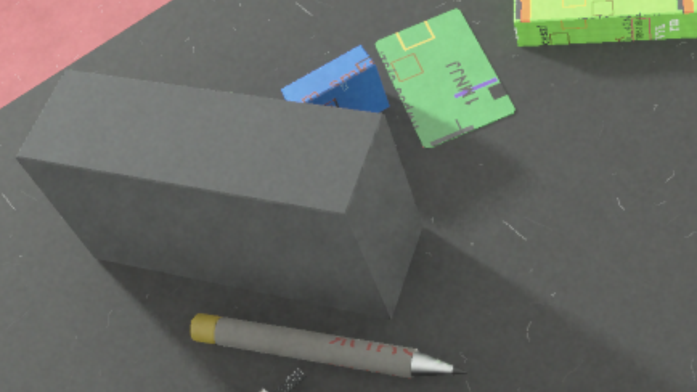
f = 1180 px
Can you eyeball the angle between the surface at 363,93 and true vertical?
about 0°

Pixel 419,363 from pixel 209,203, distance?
about 5 inches

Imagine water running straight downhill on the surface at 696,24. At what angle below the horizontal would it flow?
about 90°

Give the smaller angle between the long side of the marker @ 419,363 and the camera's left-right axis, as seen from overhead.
about 16°

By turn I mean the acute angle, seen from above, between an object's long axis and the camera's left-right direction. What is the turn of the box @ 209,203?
about 19°

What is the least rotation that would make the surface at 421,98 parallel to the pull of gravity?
about 90°

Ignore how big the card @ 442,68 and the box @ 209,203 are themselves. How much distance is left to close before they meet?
about 2 inches

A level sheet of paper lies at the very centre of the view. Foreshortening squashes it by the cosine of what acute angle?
about 35°

